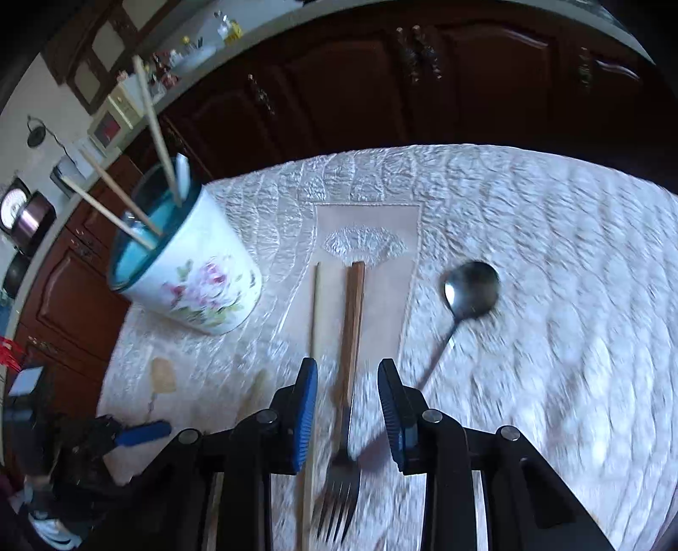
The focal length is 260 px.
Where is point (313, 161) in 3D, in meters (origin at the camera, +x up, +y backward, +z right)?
(0.141, -0.237, -0.029)

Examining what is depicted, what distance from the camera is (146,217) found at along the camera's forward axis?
0.195 m

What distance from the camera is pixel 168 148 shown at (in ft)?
2.314

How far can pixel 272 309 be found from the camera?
22.6cm

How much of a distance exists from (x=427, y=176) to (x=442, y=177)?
0.041ft

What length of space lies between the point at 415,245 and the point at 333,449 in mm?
161

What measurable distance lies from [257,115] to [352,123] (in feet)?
0.921

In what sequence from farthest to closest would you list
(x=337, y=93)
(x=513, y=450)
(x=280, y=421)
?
(x=337, y=93) → (x=280, y=421) → (x=513, y=450)

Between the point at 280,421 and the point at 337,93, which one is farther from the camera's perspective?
the point at 337,93

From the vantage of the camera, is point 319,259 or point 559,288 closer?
point 559,288

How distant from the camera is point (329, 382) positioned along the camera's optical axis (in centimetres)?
17.6

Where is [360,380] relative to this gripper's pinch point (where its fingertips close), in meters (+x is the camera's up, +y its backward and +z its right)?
(-0.017, -0.041, 0.012)

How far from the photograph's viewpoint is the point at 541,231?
0.494ft

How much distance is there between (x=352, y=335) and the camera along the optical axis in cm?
18.6

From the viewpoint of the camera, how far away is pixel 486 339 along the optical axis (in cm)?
15.3

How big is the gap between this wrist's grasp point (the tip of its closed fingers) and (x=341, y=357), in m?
0.054

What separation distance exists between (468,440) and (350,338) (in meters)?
0.124

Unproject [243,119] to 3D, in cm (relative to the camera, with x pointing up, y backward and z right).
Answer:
(54.6, -60.4, -29.6)

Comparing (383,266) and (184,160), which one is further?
(383,266)

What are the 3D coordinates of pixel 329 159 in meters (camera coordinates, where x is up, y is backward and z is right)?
(0.139, -0.228, -0.012)

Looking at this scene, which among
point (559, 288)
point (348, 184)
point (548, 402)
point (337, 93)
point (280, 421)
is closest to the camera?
point (280, 421)

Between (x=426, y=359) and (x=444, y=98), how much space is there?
0.622m

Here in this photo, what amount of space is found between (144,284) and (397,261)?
0.191m

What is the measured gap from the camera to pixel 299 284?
22.8 cm

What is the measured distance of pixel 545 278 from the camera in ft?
0.487

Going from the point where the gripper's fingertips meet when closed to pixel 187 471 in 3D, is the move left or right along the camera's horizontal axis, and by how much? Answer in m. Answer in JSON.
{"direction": "left", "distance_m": 0.043}

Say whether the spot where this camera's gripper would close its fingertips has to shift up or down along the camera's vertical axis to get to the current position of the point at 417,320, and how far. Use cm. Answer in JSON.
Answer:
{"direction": "up", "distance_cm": 2.3}
